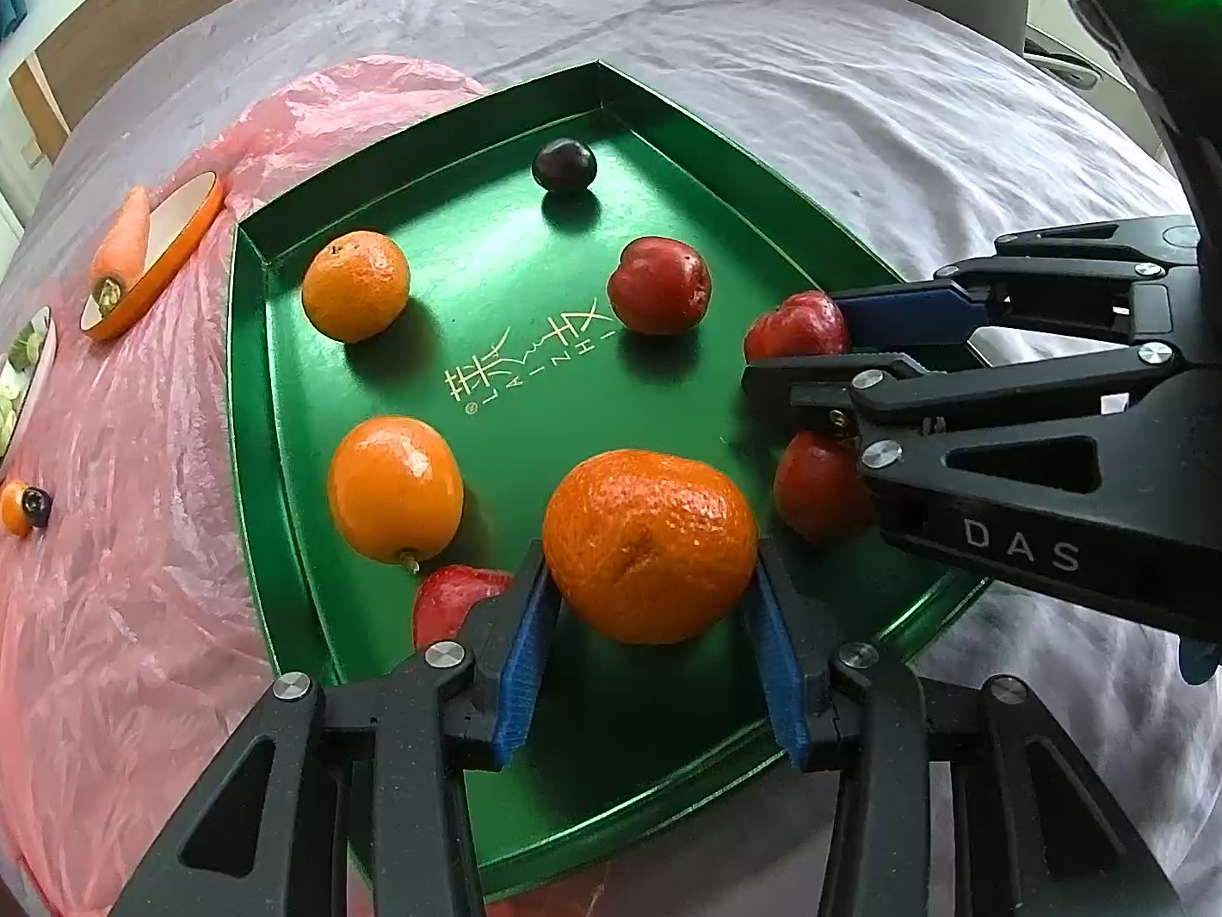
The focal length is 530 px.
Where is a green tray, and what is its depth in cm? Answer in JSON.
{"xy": [439, 121], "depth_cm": 22.8}
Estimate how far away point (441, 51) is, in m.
0.372
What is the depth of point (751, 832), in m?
0.102
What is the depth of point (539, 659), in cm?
8.9
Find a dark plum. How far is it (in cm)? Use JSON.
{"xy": [564, 166], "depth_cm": 21.0}
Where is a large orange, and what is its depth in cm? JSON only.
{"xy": [650, 545], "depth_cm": 9.2}
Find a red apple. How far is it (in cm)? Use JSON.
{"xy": [796, 330], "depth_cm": 14.2}
